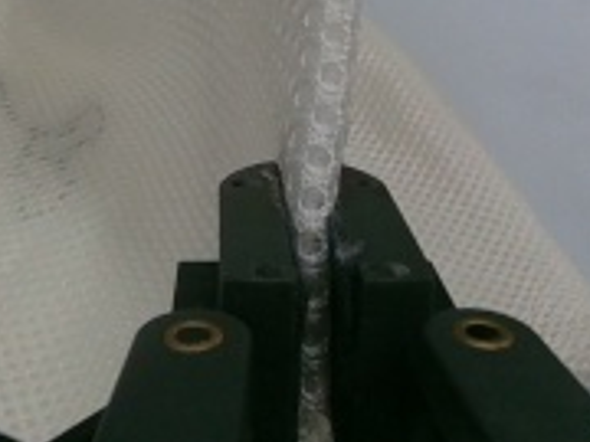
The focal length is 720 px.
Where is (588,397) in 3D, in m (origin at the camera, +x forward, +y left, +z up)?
(0.065, -0.026, -0.016)

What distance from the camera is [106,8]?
240 mm

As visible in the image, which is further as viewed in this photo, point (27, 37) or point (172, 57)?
point (27, 37)

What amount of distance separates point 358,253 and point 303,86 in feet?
0.130

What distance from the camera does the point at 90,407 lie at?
8.11 inches

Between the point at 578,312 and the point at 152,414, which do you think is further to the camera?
the point at 578,312

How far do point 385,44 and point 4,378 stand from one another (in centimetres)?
20.4

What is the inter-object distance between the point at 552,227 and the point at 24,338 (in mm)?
182

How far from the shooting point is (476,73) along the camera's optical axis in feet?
1.014

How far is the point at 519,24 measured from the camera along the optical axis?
33.2cm

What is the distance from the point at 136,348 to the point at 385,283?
28mm

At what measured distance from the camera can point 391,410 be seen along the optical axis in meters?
0.083

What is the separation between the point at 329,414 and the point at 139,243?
0.148 metres

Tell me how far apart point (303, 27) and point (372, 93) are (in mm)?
172

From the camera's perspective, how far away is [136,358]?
6.8 centimetres

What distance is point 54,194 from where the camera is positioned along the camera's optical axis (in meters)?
0.254

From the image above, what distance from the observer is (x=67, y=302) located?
22.7 centimetres

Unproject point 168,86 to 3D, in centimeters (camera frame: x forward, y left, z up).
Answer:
(22.6, 4.1, 4.3)

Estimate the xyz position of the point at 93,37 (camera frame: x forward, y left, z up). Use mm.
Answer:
(254, 74, 67)

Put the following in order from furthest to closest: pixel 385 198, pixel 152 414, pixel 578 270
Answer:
pixel 578 270, pixel 385 198, pixel 152 414

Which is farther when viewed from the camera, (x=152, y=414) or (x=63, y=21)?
(x=63, y=21)

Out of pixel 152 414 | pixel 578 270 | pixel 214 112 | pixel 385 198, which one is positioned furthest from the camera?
pixel 578 270

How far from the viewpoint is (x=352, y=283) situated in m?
0.084
